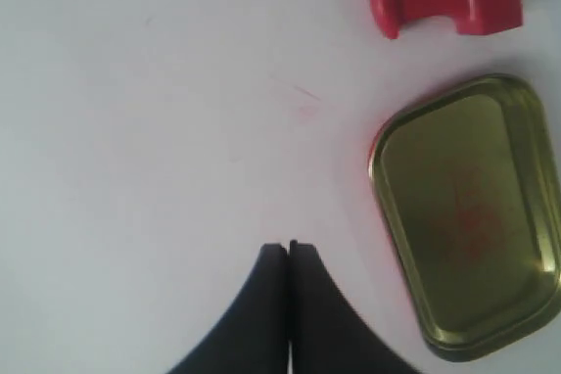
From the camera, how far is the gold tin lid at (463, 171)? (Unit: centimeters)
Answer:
Roughly 22.1 cm
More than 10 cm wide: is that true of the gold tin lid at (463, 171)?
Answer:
No
